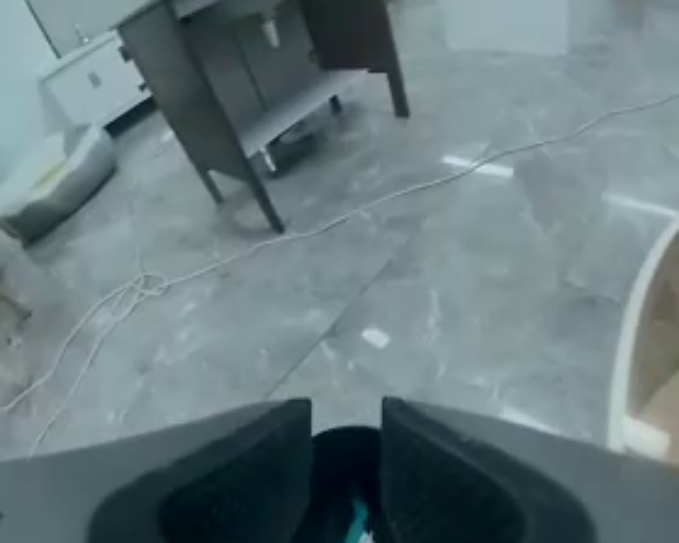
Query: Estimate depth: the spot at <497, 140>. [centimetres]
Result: 109.8 centimetres
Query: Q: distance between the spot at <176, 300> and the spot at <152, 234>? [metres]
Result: 0.461 metres
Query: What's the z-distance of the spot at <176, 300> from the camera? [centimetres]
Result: 107.3 centimetres
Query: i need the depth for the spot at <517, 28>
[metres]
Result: 1.398 metres
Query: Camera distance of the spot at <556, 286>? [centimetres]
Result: 72.3 centimetres
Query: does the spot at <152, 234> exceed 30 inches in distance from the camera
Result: yes
